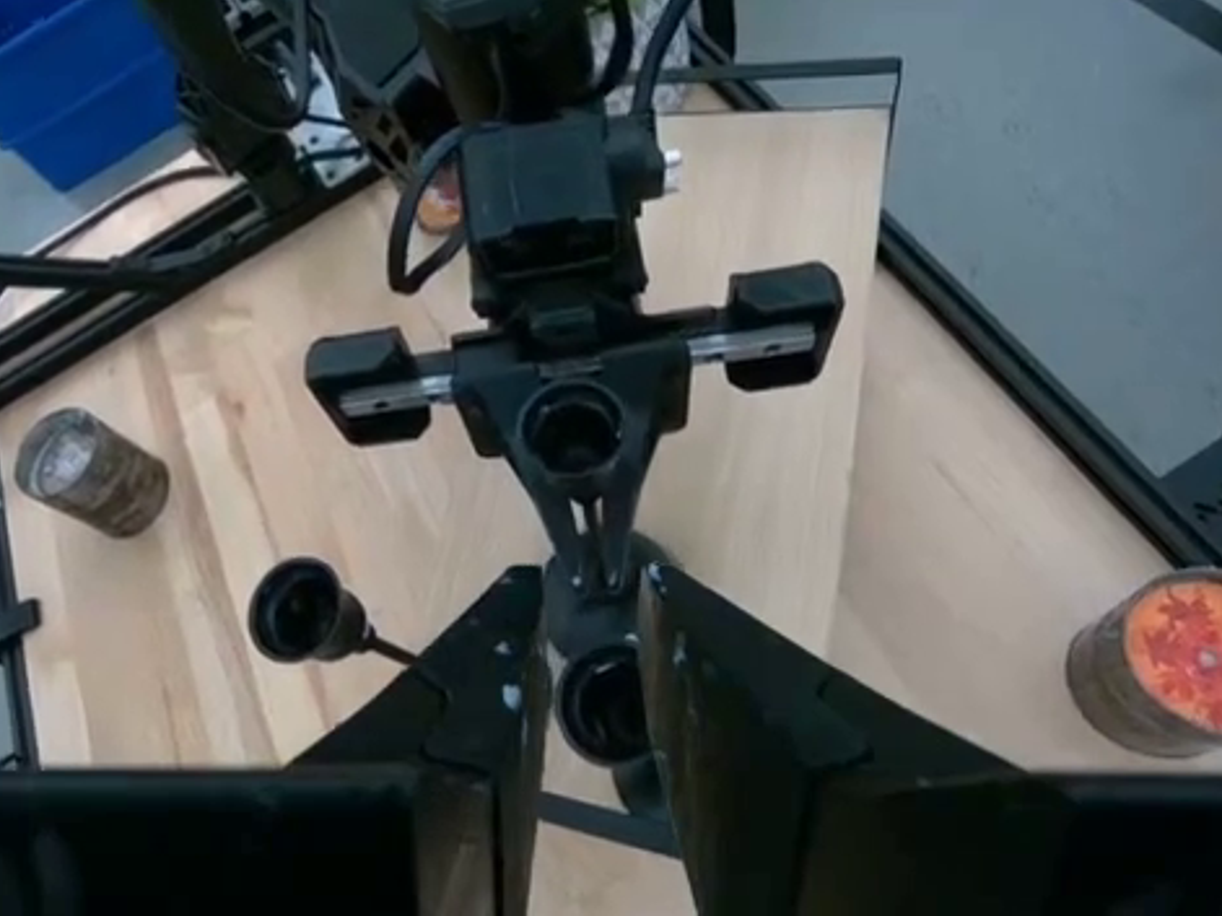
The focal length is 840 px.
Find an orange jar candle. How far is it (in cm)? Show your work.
Position in the image: (1202, 665)
Edge pixels: (1177, 572), (1217, 746)
Size in pixels = √((1217 - 1177)² + (746 - 572)²) = 179 px
True size ≈ 7.8 cm
Depth = focal length · true size / size in pixels = 840 · 7.8 / 179 = 36.6 cm
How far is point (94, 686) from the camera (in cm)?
64.4
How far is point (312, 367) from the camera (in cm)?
29.1
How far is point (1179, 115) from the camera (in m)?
1.521
